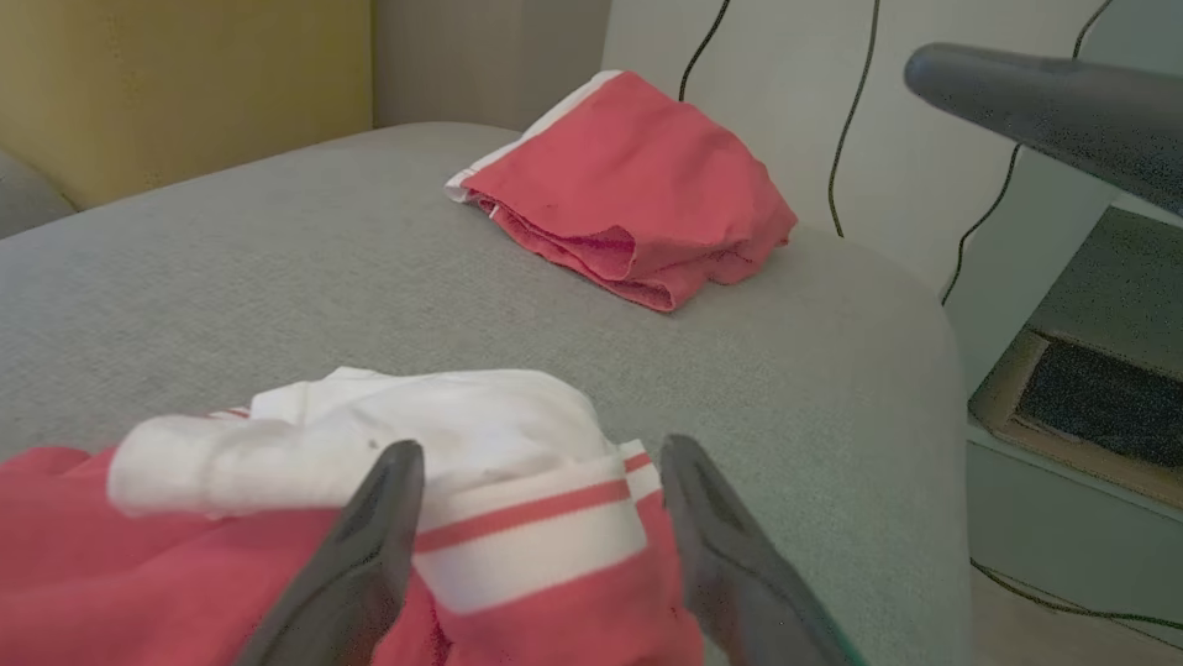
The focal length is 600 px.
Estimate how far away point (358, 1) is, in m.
0.590
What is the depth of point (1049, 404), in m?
0.772
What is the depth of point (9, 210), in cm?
45.0
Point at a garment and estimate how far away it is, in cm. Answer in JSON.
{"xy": [629, 190], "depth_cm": 35.4}
